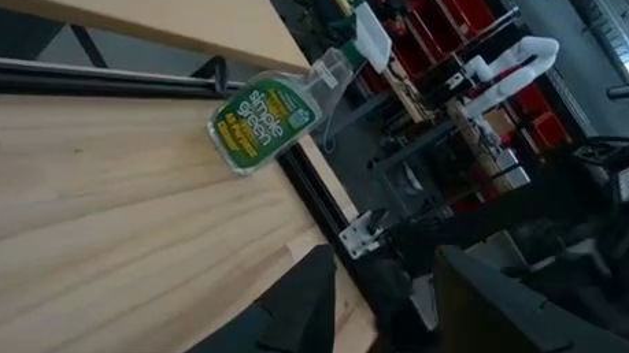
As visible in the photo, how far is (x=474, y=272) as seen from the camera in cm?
8.3

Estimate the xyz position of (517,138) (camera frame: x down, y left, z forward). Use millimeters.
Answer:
(-298, -1601, 3385)

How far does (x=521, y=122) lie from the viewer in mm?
3416

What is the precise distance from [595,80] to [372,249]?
164.07 inches

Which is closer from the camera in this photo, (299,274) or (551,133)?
(299,274)

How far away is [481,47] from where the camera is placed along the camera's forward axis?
11.289 feet

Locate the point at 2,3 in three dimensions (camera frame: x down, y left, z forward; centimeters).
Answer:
(-16.3, 29.3, 44.3)

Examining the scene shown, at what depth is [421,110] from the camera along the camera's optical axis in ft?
8.682

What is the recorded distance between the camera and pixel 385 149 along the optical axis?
3575mm

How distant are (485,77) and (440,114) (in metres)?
0.419

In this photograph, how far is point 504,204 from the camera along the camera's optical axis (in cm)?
56.4

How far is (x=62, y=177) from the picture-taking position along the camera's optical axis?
0.410m

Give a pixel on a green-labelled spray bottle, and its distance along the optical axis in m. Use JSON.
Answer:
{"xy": [262, 123], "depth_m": 0.598}

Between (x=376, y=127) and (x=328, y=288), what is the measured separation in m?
3.565

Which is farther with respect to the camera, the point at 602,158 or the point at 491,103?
the point at 491,103

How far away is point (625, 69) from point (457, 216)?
4.082m

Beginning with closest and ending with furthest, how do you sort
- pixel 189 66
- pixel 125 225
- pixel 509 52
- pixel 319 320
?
pixel 319 320, pixel 125 225, pixel 189 66, pixel 509 52

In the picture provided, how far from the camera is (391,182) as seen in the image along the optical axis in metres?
3.332
